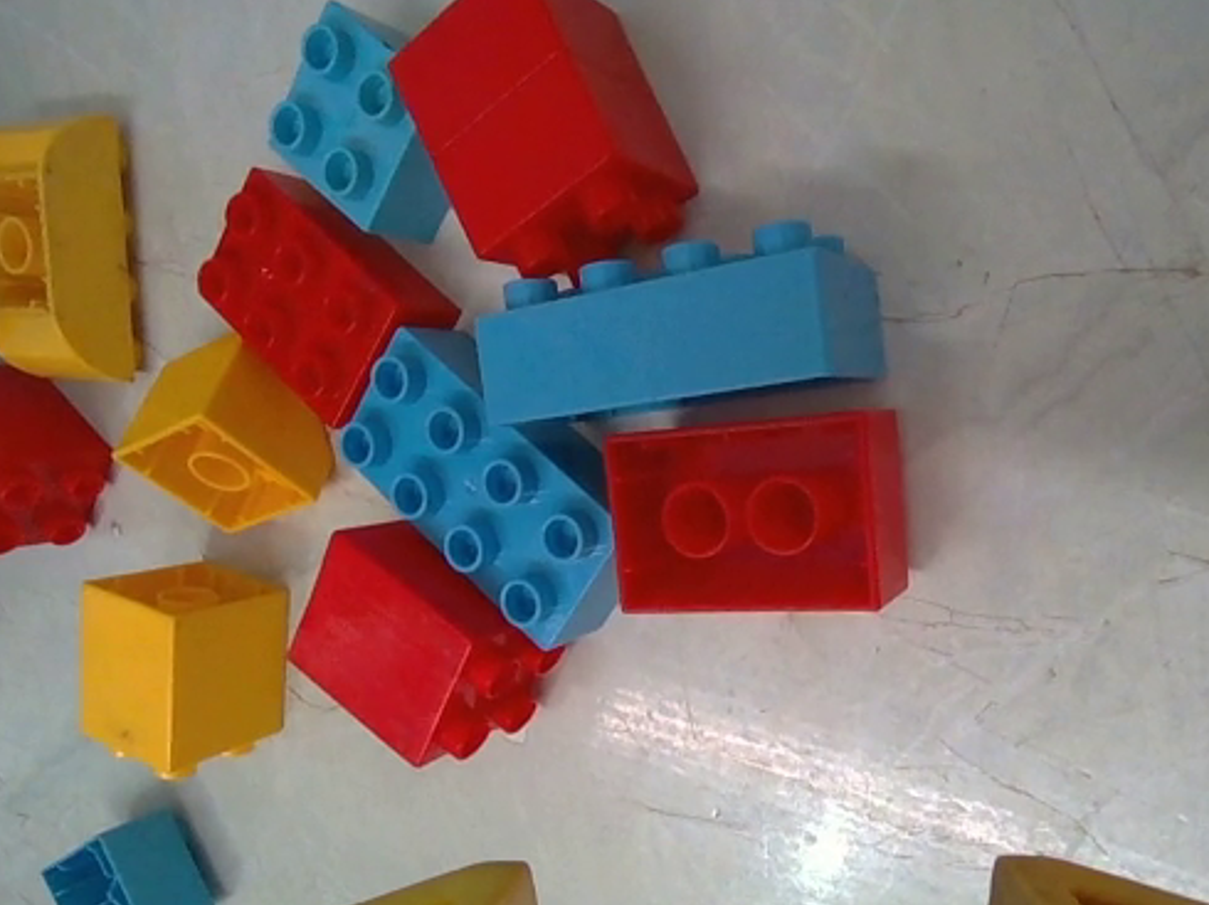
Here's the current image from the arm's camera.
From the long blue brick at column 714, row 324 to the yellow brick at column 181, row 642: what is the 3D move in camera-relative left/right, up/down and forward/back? Left: 12.0 cm / down: 5.5 cm / forward: 6.5 cm
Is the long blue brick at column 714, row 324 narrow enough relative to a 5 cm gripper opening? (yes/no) Yes
